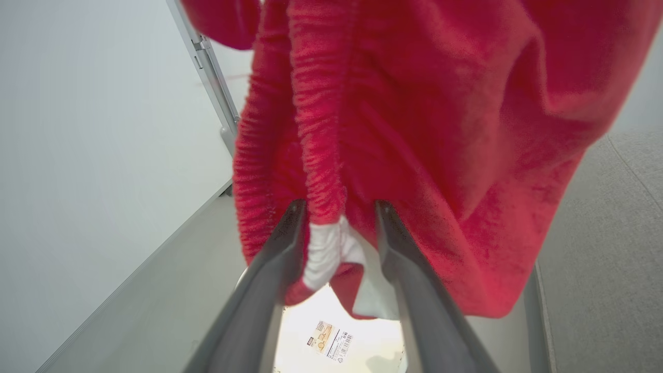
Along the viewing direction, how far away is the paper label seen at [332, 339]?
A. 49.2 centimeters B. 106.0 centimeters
A. 49.2 centimeters
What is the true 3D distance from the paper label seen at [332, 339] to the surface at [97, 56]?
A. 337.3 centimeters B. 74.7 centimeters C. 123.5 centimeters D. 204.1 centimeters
B. 74.7 centimeters
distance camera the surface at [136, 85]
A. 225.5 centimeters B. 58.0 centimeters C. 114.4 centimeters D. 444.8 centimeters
B. 58.0 centimeters
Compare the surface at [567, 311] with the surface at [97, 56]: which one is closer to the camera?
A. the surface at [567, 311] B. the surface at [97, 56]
A. the surface at [567, 311]
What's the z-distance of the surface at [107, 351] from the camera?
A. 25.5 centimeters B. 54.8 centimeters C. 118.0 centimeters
B. 54.8 centimeters
